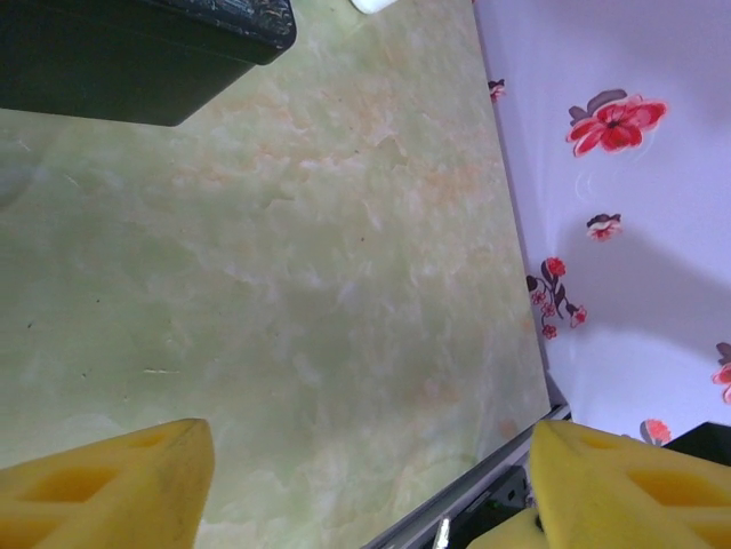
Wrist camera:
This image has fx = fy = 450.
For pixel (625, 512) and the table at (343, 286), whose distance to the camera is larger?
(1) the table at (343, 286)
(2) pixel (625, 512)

(1)

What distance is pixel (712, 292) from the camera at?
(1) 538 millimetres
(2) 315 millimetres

(1)

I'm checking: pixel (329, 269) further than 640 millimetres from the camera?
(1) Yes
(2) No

(2)

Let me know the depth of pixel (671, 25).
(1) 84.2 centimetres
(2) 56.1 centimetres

(2)

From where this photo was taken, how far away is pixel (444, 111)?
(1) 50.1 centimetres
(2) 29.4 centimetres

(1)

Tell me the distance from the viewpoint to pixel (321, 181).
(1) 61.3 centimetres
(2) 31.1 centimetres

(2)

